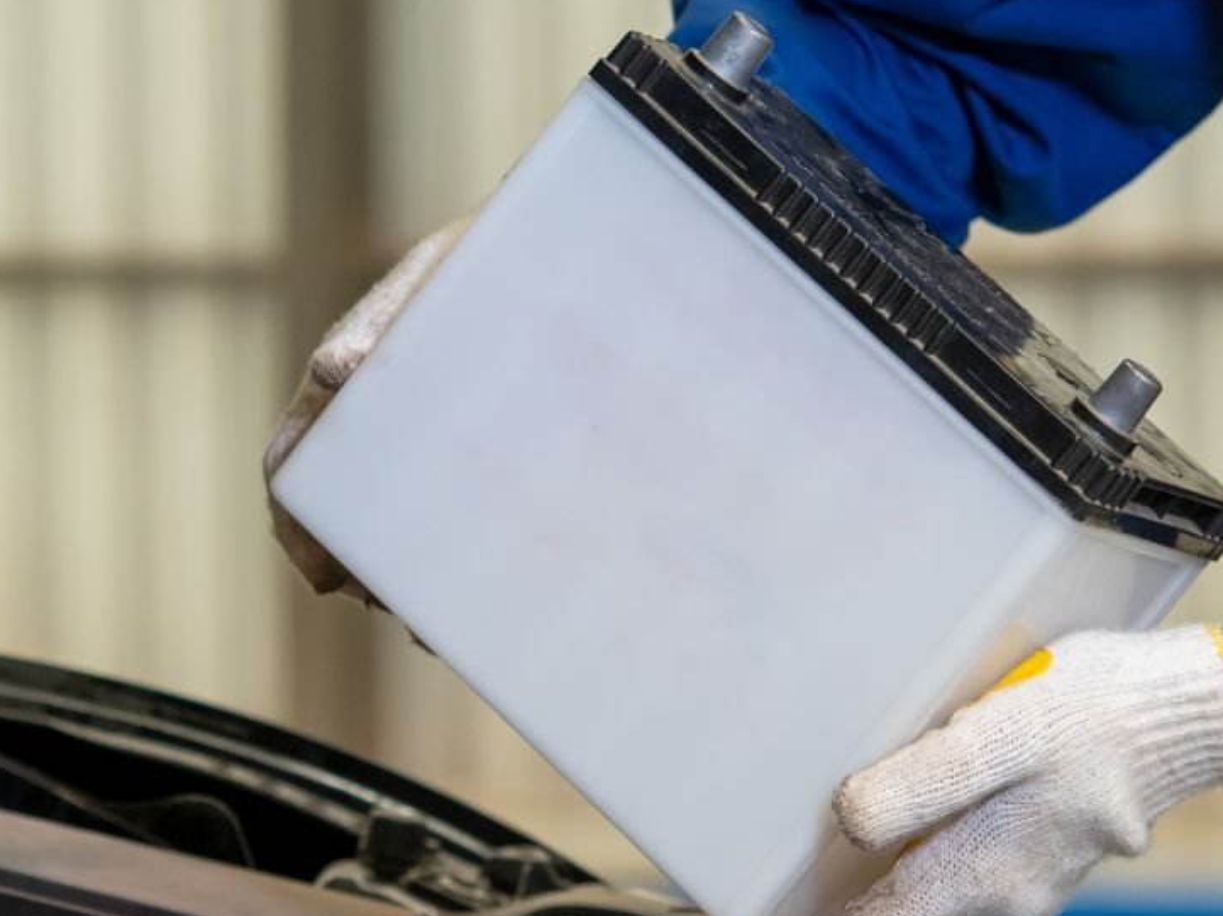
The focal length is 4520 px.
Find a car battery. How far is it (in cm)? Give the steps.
Pixel: (737, 473)
Endpoints: (417, 298), (1152, 623)
Apparent size = √((1152 - 417)² + (623 - 298)²) = 804 px
Actual size ≈ 28.8 cm
Distance from the camera = focal length · actual size / apparent size = 4520 · 28.8 / 804 = 161.9 cm
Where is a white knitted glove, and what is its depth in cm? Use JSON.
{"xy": [1017, 808], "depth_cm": 160.4}
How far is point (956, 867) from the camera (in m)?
1.619
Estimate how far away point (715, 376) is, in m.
1.615
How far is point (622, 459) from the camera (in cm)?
162.5
